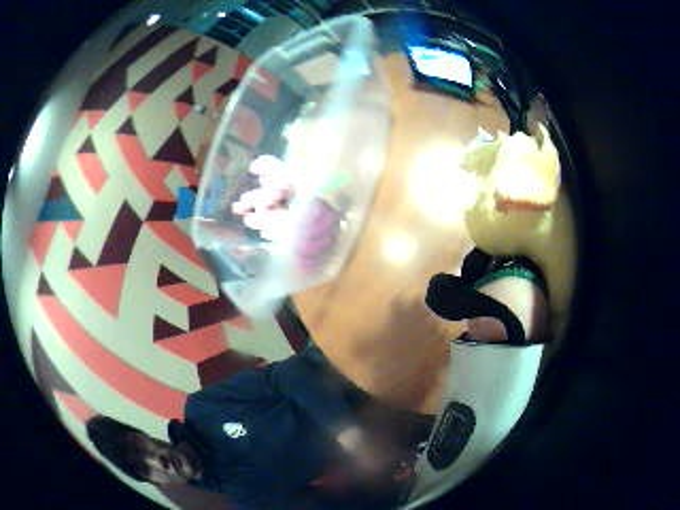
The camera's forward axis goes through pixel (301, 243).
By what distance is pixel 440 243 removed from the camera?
186mm

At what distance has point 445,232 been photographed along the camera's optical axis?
0.182 meters

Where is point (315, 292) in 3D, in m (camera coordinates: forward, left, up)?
(0.315, -0.027, -0.095)

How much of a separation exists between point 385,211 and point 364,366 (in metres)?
0.269

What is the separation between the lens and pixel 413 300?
0.204 meters

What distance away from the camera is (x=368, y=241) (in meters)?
0.257

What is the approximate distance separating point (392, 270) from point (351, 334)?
132 mm

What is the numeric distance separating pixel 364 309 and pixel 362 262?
0.257ft

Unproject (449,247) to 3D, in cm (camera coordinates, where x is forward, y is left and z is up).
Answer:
(17.7, -20.3, -0.5)

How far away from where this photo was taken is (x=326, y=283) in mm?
302

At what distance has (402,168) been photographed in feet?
0.731

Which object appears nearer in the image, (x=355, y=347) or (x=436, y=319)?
(x=436, y=319)

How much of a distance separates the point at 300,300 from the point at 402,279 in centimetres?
20.4

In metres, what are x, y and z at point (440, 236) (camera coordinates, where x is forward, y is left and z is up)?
(0.186, -0.194, 0.010)

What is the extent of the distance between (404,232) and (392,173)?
3.93 inches

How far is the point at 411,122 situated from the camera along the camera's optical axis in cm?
20.7

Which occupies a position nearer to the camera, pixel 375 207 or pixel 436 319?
pixel 436 319

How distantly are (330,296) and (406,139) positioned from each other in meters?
0.310

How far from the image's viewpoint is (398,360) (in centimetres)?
20.3

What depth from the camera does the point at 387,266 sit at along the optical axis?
0.234 metres
